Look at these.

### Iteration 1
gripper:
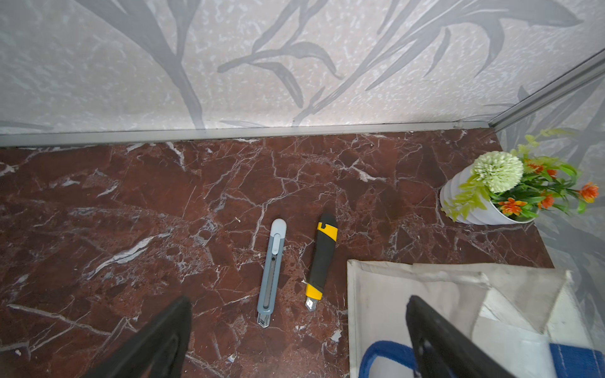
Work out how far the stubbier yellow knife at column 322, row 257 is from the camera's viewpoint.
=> Roughly 0.384 meters
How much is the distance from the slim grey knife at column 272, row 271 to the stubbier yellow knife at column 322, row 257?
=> Roughly 0.090 meters
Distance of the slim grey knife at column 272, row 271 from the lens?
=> Roughly 0.369 meters
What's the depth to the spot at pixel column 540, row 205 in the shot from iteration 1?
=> Roughly 0.358 meters
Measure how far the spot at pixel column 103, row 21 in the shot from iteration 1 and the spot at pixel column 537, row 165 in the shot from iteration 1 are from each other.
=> Roughly 0.641 meters

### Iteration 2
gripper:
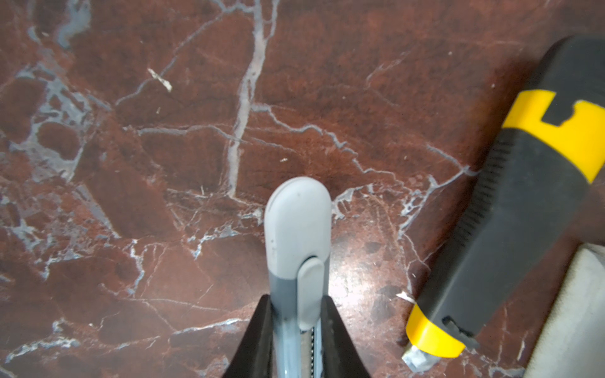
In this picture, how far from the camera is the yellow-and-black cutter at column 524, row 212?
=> Roughly 0.088 meters
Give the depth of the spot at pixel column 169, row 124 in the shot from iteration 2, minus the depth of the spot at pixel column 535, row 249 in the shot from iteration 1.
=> -0.407 meters
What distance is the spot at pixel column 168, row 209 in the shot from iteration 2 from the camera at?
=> Roughly 0.108 meters
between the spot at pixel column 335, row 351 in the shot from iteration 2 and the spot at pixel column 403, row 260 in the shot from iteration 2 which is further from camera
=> The spot at pixel column 403, row 260 in the shot from iteration 2
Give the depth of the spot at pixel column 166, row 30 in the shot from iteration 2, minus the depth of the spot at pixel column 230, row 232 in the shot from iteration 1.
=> -0.291 meters
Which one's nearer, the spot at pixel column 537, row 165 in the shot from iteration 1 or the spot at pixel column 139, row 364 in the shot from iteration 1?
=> The spot at pixel column 139, row 364 in the shot from iteration 1
